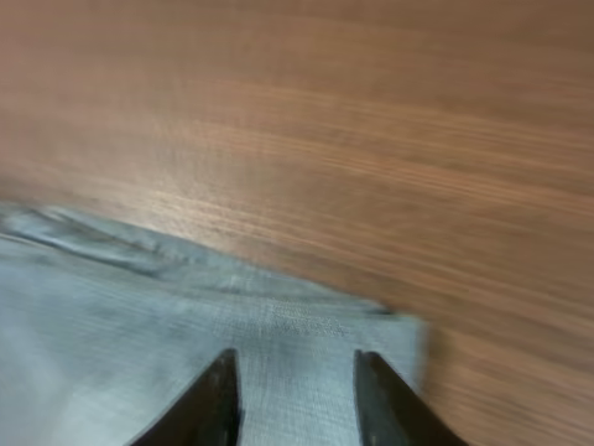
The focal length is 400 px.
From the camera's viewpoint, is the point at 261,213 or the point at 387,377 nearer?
the point at 387,377

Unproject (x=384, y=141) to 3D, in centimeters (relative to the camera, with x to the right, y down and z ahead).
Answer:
(3.9, -3.6, 17.7)

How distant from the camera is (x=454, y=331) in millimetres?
148

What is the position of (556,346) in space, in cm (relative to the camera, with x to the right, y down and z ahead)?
(9.2, 4.4, 13.9)

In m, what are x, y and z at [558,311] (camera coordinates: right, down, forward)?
(0.095, 0.032, 0.142)

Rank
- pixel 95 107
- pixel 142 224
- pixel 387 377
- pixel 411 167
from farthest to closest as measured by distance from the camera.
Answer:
pixel 95 107 > pixel 142 224 > pixel 411 167 > pixel 387 377

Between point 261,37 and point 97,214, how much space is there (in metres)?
0.123

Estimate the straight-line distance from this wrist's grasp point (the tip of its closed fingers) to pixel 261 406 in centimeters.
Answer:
7.3

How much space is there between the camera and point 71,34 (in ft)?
0.796

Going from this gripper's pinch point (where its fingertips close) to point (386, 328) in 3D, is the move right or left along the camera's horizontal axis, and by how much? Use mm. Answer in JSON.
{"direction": "right", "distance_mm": 33}

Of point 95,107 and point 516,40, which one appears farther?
point 95,107

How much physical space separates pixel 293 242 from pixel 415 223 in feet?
0.168

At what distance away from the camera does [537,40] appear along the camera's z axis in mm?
174

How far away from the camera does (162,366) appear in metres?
0.170

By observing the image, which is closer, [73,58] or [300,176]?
[300,176]

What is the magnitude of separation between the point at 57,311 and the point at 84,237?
3.6 cm

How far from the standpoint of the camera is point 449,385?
144 millimetres

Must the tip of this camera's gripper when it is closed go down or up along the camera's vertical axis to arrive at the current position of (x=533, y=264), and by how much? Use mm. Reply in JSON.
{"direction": "up", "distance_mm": 19}

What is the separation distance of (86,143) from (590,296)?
0.790ft

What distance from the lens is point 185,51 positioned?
21.8 cm

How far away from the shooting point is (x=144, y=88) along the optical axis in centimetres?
21.7

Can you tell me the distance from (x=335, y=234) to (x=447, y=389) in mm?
72

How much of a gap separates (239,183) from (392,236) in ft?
0.242

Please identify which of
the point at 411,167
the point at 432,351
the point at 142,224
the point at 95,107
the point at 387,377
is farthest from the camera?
the point at 95,107

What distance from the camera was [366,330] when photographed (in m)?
0.156

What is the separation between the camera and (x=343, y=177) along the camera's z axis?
176mm

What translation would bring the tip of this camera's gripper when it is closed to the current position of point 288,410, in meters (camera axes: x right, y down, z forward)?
(-0.005, 0.037, 0.059)
